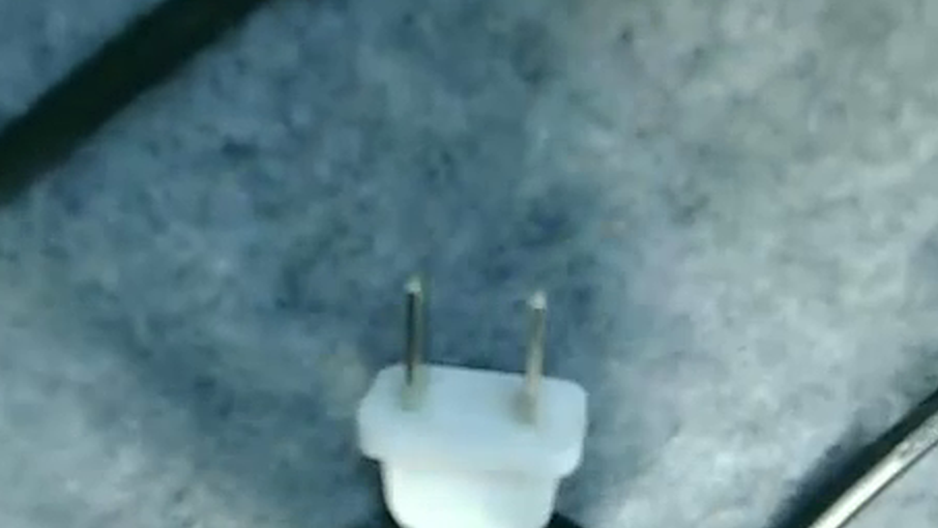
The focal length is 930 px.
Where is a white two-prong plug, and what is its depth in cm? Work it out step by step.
Pixel: (475, 448)
Endpoints: (358, 427), (553, 502)
Size in pixels = √((553 − 358)² + (502 − 427)²) = 209 px
True size ≈ 2.4 cm
Depth = focal length × true size ÷ size in pixels = 930 × 2.4 ÷ 209 = 10.7 cm
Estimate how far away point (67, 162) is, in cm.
10.2
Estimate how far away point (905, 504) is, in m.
0.115
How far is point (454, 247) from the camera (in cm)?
10.6
